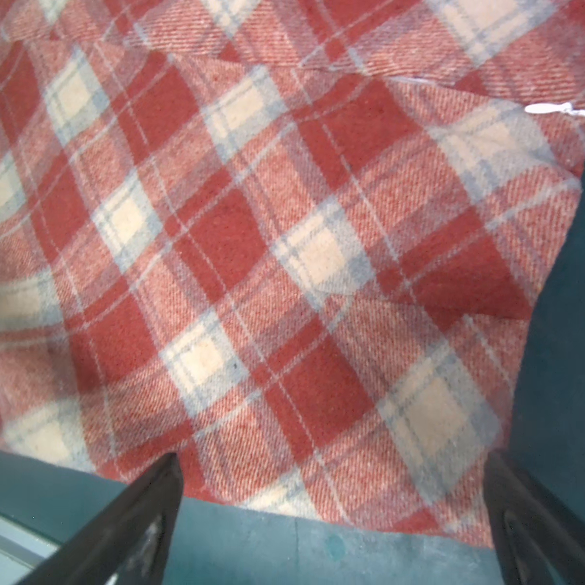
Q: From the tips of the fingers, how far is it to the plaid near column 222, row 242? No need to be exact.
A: The plaid near column 222, row 242 is 5 inches away.
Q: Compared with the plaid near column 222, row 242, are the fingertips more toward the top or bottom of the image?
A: The fingertips are nearer the bottom of the image than the plaid near column 222, row 242.
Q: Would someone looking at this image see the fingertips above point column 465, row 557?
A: Yes.
